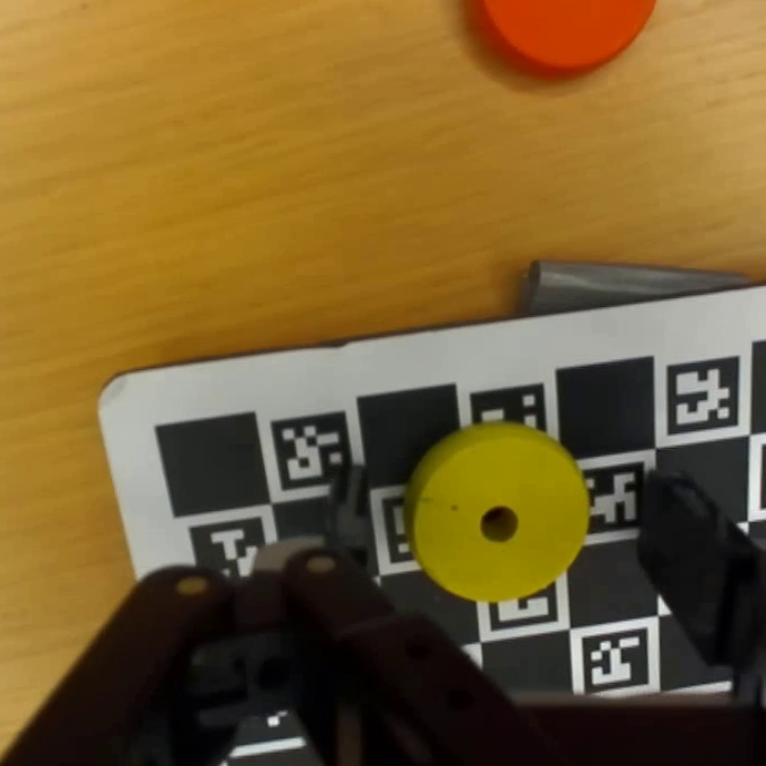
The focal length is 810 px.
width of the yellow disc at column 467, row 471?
About 3.7 cm, judging by the image.
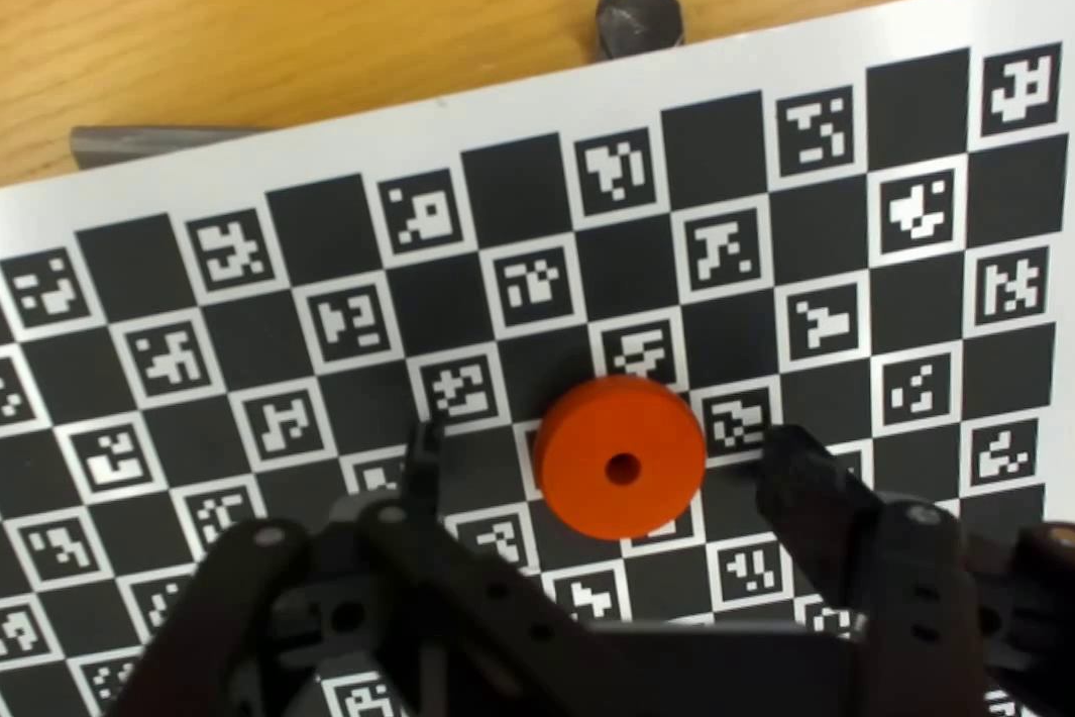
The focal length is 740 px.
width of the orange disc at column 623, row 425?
About 3.6 cm, judging by the image.
